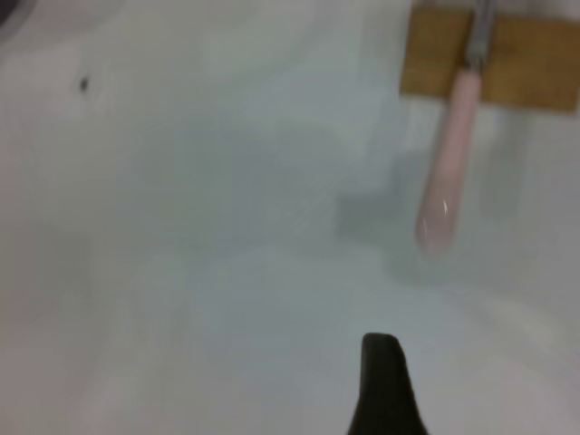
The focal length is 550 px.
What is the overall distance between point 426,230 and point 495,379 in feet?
0.315

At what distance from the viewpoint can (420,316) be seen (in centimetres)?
25.1

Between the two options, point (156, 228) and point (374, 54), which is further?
point (156, 228)

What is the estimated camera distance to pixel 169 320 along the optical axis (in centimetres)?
27.8

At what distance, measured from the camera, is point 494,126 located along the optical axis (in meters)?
0.227

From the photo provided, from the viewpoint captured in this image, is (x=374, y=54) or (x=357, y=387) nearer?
(x=374, y=54)

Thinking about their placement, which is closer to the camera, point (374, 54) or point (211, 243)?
point (374, 54)

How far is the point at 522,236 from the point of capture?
0.768 feet

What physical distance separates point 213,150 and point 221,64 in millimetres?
38

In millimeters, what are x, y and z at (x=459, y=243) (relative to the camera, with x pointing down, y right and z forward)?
(9, 76, 240)

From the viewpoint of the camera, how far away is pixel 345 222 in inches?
9.78

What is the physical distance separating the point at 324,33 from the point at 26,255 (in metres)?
0.186

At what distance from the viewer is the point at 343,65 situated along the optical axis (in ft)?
0.769

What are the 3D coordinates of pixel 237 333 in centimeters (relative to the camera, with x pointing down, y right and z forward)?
(5.5, -2.3, 27.2)

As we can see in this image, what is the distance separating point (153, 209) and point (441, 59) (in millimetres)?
147

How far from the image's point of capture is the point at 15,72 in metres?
0.266

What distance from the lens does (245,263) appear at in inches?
10.35

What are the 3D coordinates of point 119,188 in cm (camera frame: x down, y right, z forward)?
(-1.7, -8.0, 26.8)

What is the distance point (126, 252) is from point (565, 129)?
0.205m

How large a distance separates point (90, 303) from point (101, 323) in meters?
0.012

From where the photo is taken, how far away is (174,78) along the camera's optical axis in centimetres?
25.0
